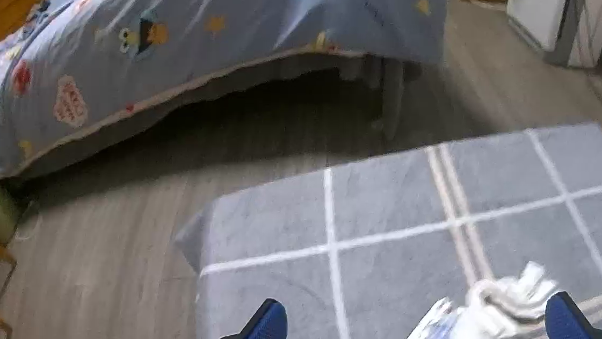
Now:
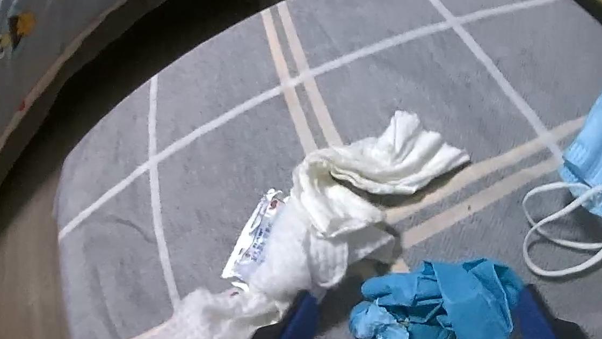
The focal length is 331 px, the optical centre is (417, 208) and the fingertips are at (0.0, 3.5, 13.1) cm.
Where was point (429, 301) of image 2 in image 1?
out of view
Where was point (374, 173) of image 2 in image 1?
[516, 303]
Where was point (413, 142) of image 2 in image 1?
[538, 286]
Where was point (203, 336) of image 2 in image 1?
out of view
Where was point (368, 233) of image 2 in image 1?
out of view
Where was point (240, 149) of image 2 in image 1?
[417, 262]
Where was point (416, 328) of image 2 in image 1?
out of view
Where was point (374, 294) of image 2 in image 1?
out of view
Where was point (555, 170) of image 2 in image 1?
out of view
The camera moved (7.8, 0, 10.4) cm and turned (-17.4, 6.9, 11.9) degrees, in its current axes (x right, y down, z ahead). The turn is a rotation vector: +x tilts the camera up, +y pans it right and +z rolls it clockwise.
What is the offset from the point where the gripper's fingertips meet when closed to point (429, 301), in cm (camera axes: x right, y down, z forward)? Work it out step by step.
Match in image 1: out of view, so can't triangulate
Depth ≈ 11.8 cm
Right of the camera = (x - centre x) · depth / focal length = (429 - 417) · 11.8 / 331 = 0.4 cm
Down from the camera = (y - centre y) · depth / focal length = (301 - 208) · 11.8 / 331 = 3.3 cm
From the fingertips = (right, down, depth) - fingertips = (0.4, 3.3, 11.8) - (0.0, 3.5, 13.1) = (0.4, -0.2, -1.3) cm
Between the fingers? yes
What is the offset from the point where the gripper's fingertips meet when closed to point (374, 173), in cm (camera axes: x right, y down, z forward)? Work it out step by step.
Match in image 1: (516, 303)
Lens distortion: too large to triangulate
Depth ≈ 17.1 cm
Right of the camera = (x - centre x) · depth / focal length = (374 - 417) · 17.1 / 331 = -2.2 cm
Down from the camera = (y - centre y) · depth / focal length = (173 - 208) · 17.1 / 331 = -1.8 cm
From the fingertips = (right, down, depth) - fingertips = (-2.2, -1.8, 17.1) - (0.0, 3.5, 13.1) = (-2.2, -5.3, 4.0) cm
Between the fingers? no
